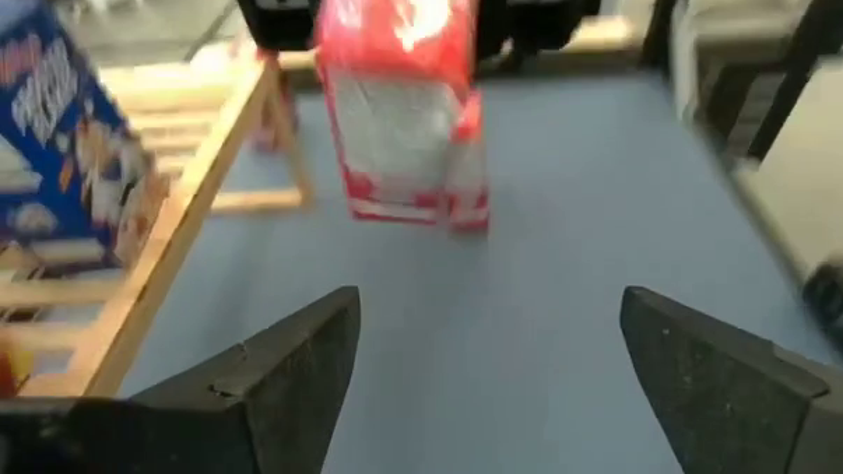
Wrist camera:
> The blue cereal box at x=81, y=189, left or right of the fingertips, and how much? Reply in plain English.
To be in line with the blue cereal box at x=81, y=189, the fingertips should slide 0.188 meters to the left.
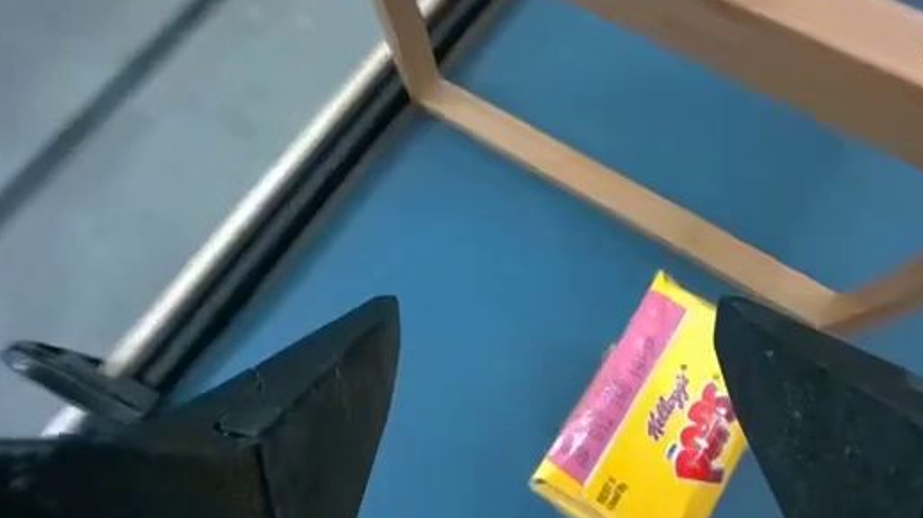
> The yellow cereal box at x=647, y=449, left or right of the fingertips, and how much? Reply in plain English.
To be in line with the yellow cereal box at x=647, y=449, the fingertips should slide 0.025 meters to the right.
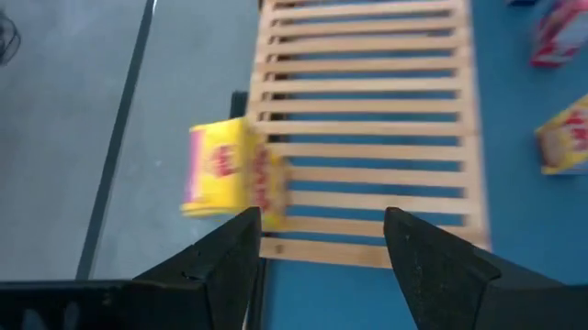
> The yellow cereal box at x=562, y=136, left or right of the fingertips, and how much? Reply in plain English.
To be in line with the yellow cereal box at x=562, y=136, the fingertips should slide 0.341 meters to the right.
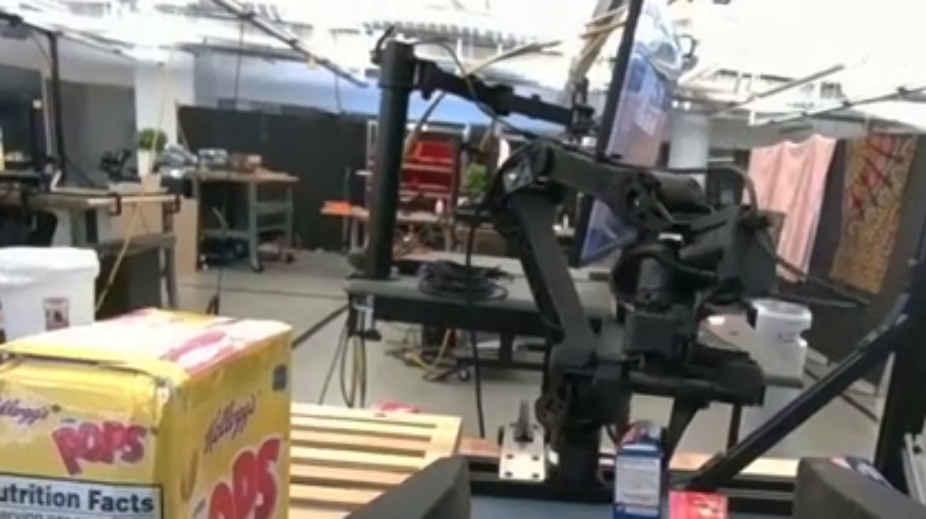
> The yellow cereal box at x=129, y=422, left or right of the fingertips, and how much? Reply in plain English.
To be in line with the yellow cereal box at x=129, y=422, the fingertips should slide 0.095 meters to the left.
